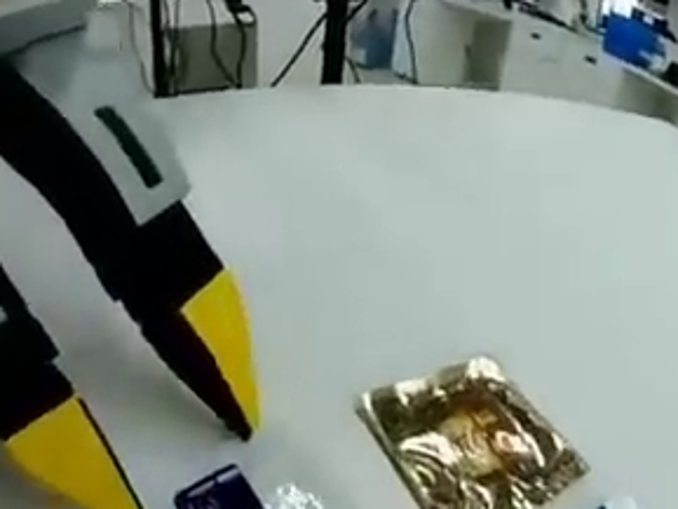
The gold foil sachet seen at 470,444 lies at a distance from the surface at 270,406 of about 6.9 centimetres.
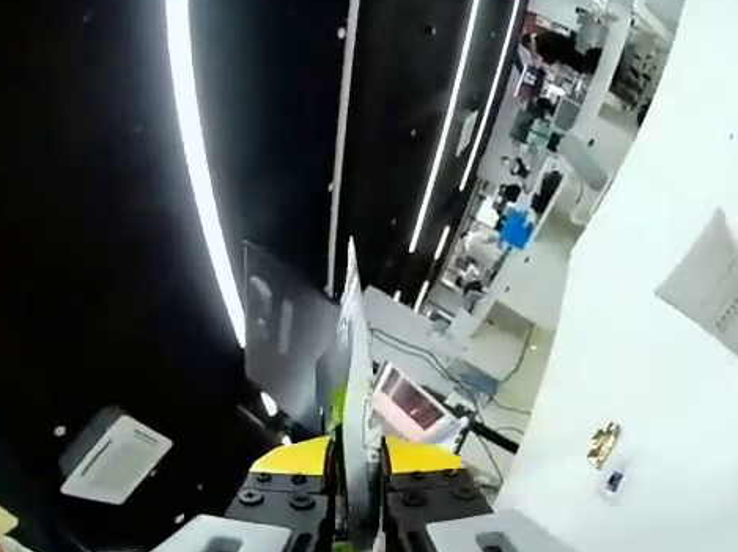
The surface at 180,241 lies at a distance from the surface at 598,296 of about 241.5 centimetres.
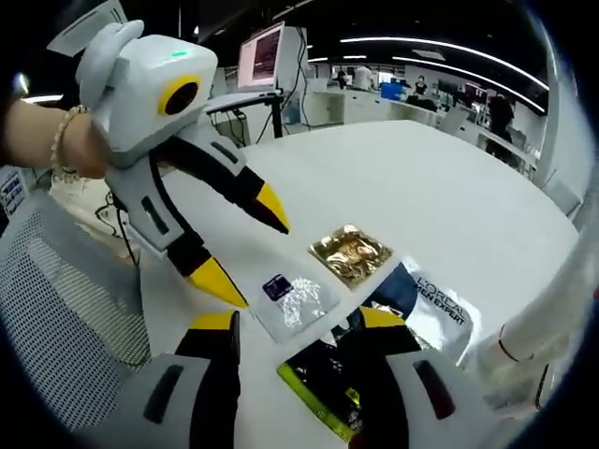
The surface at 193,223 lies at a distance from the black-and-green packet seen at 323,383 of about 24.6 centimetres.
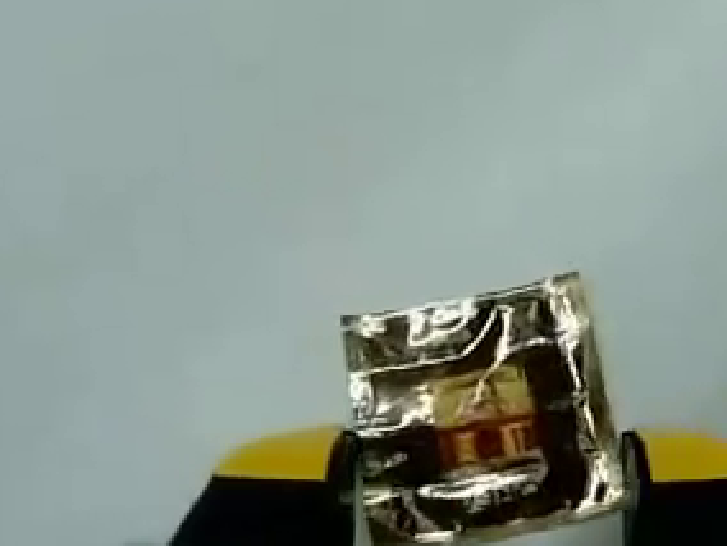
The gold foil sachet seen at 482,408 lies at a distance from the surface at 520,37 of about 12.5 centimetres.
